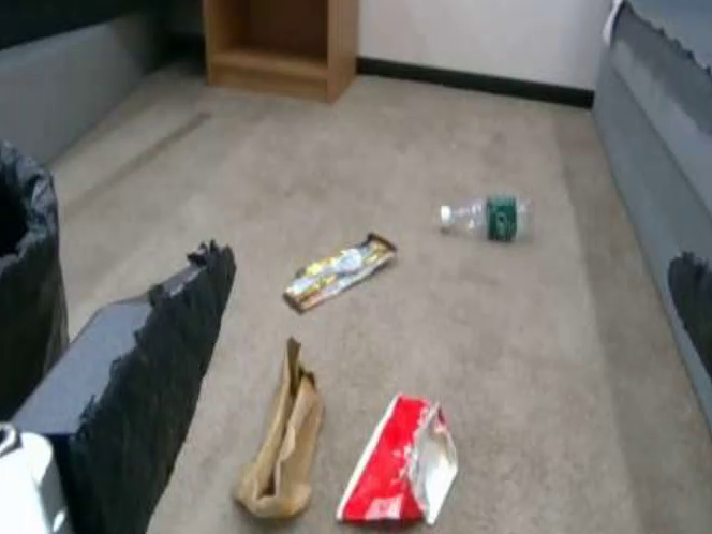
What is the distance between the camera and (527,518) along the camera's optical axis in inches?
21.15

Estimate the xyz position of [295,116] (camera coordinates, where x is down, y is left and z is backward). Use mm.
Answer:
(-316, 163, -1472)

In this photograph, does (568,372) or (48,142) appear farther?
(48,142)

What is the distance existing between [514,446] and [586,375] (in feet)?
0.560

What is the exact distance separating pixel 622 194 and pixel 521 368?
0.607 metres

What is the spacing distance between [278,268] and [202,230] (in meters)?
0.183

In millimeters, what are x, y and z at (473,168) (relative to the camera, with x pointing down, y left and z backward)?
(-179, -288, -1242)

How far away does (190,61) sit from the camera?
181.2 centimetres

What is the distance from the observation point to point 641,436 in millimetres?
620

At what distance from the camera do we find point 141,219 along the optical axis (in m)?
1.000

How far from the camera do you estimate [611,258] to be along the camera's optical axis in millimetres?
941

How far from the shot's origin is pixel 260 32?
5.938 feet

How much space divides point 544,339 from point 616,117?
0.705 m

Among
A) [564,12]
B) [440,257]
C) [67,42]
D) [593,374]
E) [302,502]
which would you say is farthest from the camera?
[564,12]

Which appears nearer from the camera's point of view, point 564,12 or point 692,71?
point 692,71

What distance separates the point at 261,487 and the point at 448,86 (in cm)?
145.4

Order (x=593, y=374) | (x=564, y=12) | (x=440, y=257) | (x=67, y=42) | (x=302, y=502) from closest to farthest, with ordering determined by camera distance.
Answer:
(x=302, y=502), (x=593, y=374), (x=440, y=257), (x=67, y=42), (x=564, y=12)

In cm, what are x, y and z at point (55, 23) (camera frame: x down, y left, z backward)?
(-38.8, 63.1, -116.1)

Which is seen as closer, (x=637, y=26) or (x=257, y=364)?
(x=257, y=364)

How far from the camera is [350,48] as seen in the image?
5.621ft

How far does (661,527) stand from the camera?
52.7cm

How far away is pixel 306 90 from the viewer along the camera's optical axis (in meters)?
1.577

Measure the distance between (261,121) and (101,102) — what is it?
1.254 ft
